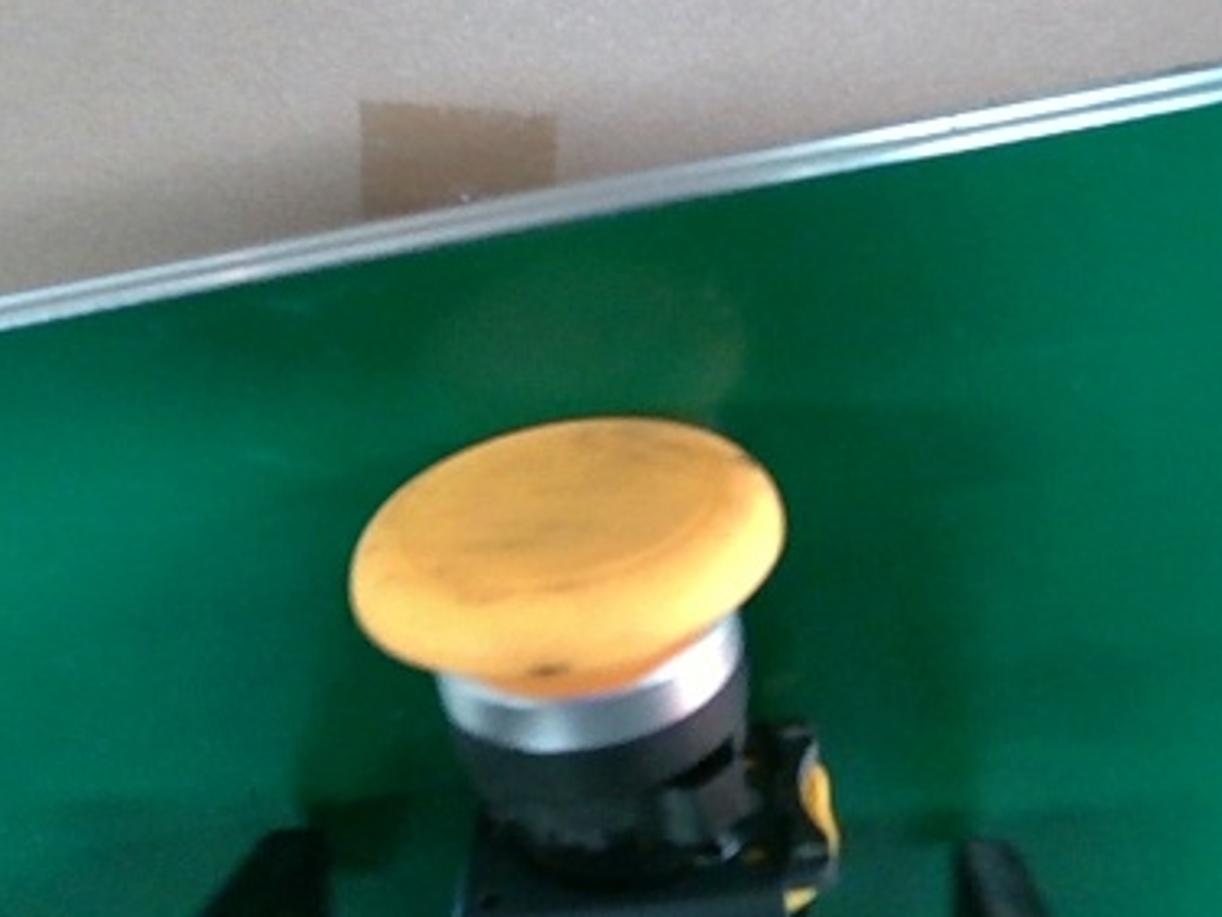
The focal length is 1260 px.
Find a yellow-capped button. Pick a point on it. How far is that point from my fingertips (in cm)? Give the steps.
Where the fingertips would meet: at (650, 886), depth ~ 16.4 cm
Yellow-capped button: at (576, 551), depth ~ 11.6 cm
Ahead = object depth - fingertip depth = 11.6 - 16.4 = -4.8 cm
Right of the fingertips ~ -0.4 cm
Down from the fingertips ~ -4.8 cm
Distance = sqrt(ahead**2 + right**2 + down**2) = sqrt((-4.8)**2 + (-0.4)**2 + (-4.8)**2) = 6.8 cm
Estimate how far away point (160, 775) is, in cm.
14.0
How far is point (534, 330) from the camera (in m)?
0.127
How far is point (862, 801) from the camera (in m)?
0.145
